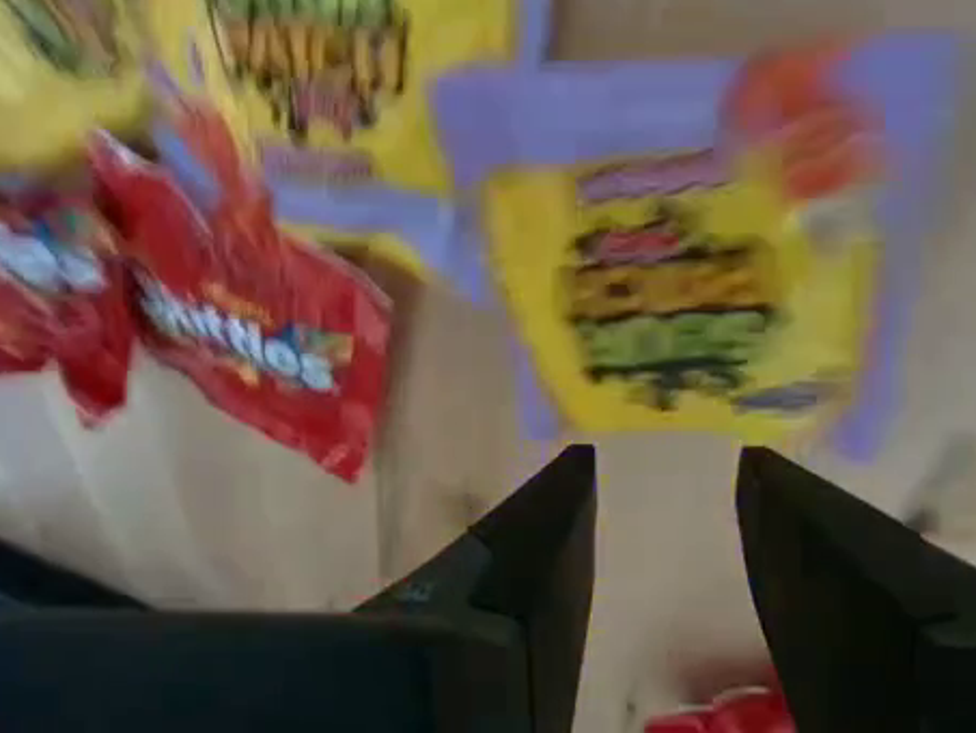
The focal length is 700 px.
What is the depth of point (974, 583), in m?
0.06
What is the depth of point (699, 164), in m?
0.12
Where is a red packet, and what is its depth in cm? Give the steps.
Position in the image: (266, 315)
Opposite edges: (96, 140), (373, 436)
Size in pixels = sqrt((373 - 96)^2 + (436 - 140)^2) = 405 px
True size: about 9.7 cm
Distance = focal length * true size / size in pixels = 700 * 9.7 / 405 = 16.8 cm
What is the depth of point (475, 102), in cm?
12.8
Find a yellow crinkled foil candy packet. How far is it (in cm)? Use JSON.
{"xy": [11, 42], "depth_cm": 15.6}
